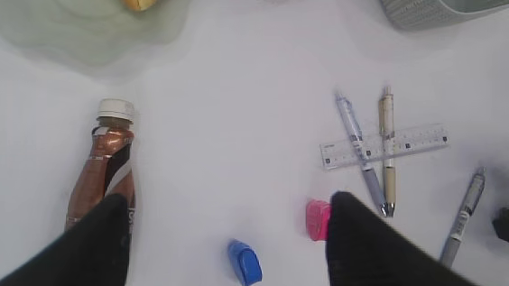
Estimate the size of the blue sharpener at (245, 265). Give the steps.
True span: about 4.6 cm
Opposite edges: (233, 240), (255, 283)
Span in pixels = sqrt((255 - 233)^2 + (283 - 240)^2) = 48 px
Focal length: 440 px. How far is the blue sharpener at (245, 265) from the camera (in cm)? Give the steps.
Depth = focal length * true span / span in pixels = 440 * 4.6 / 48 = 42.2 cm
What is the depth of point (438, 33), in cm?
54.9
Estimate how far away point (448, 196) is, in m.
0.514
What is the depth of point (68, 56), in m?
0.435
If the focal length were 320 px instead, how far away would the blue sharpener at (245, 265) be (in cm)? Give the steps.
Depth = focal length * true span / span in pixels = 320 * 4.6 / 48 = 30.7 cm
